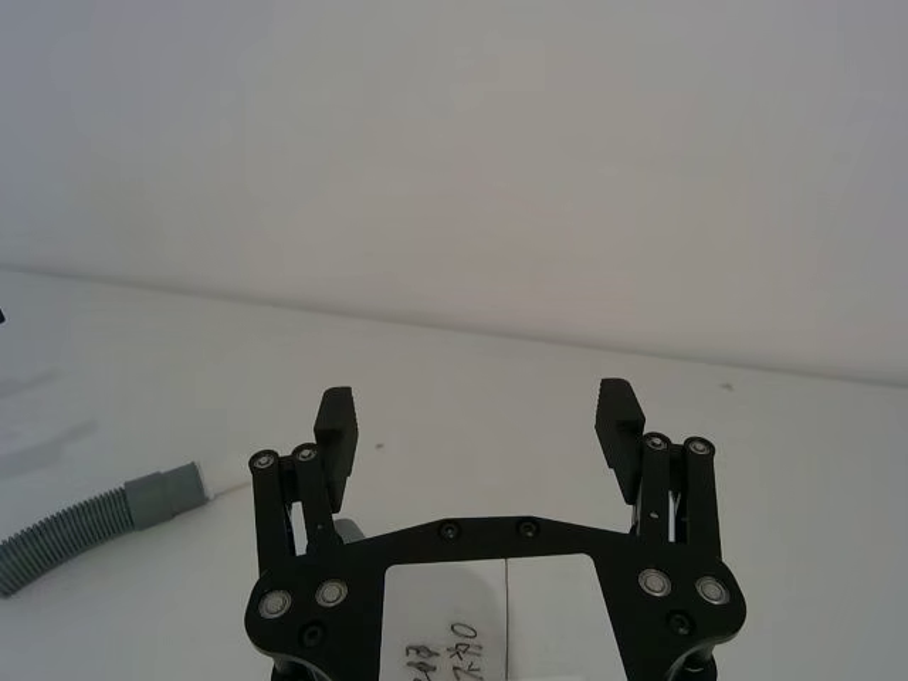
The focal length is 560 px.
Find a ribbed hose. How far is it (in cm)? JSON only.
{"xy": [71, 529], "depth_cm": 26.8}
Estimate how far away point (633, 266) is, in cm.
43.8
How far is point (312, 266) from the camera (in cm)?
49.4
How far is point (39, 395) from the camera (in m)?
0.371
